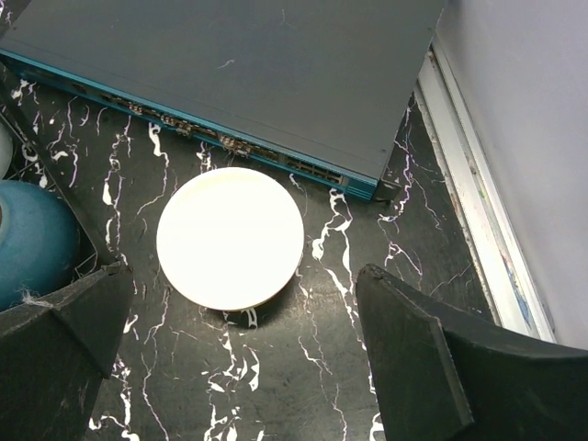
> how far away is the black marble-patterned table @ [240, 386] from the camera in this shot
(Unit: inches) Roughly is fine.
14 inches
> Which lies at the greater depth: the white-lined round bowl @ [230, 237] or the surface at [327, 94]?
The surface at [327, 94]
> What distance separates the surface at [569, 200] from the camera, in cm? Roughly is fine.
36 centimetres
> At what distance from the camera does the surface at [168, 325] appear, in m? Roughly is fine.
0.36 metres
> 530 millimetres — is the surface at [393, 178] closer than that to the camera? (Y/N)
Y
